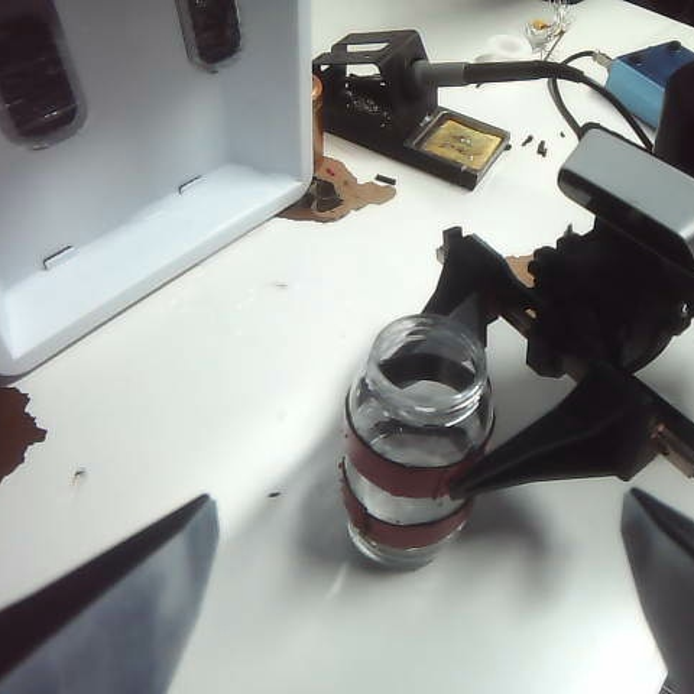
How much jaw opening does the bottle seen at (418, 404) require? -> 2.1 in.
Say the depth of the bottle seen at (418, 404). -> 9.1 in.
